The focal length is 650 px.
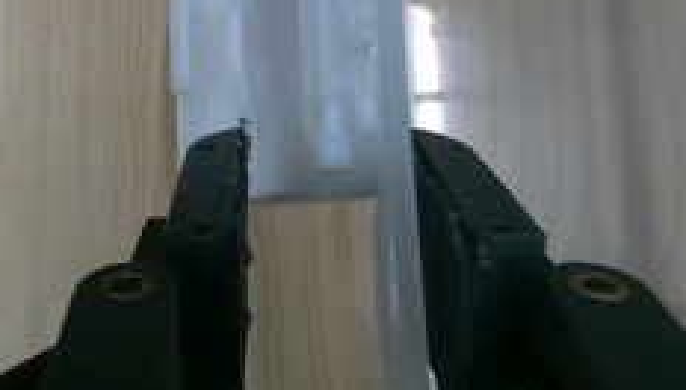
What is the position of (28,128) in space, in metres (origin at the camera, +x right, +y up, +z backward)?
(-0.089, 0.019, -0.172)

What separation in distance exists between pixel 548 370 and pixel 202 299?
1.52 inches

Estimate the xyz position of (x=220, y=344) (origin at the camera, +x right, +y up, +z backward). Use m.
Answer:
(-0.015, -0.018, -0.077)

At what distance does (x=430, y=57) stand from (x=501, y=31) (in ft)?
0.07

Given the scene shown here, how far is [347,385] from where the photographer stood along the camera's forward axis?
0.18m

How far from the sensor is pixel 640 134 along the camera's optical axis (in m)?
0.19

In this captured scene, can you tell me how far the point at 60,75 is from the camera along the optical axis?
0.17 m

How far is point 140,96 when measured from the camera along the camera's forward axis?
6.92 inches

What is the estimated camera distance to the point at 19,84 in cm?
17.3

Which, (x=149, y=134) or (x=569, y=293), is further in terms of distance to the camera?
(x=149, y=134)

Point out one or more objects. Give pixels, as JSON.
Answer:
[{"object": "white latch", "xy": [282, 10]}]

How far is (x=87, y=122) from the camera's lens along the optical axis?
174 mm

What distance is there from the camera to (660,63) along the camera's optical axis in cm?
18.9

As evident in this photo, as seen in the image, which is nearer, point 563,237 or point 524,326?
point 524,326

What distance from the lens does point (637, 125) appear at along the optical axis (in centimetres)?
18.7

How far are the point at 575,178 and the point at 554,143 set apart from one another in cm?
1.1
